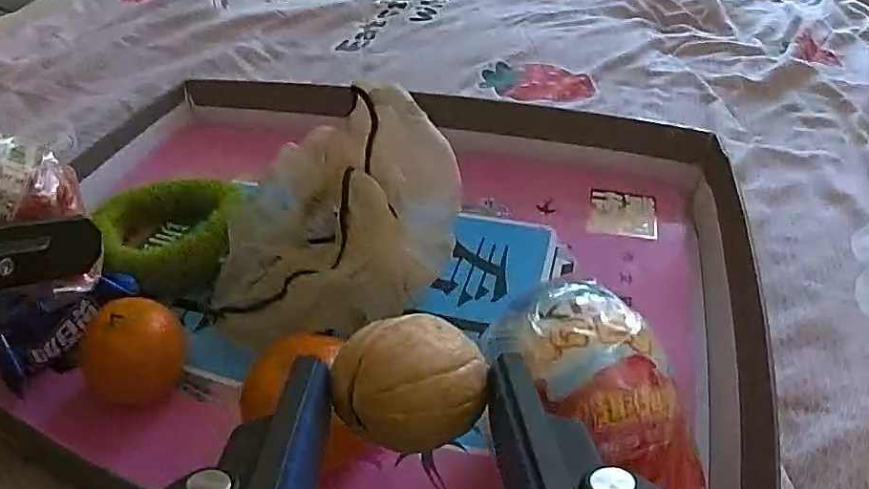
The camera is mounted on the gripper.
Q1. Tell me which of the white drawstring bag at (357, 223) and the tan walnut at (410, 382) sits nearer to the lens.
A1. tan walnut

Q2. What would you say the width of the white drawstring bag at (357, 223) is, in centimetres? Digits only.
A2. 9.6

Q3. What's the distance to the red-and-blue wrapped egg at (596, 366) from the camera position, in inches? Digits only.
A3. 4.9

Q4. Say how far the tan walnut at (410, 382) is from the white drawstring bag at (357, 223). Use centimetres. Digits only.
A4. 8.5

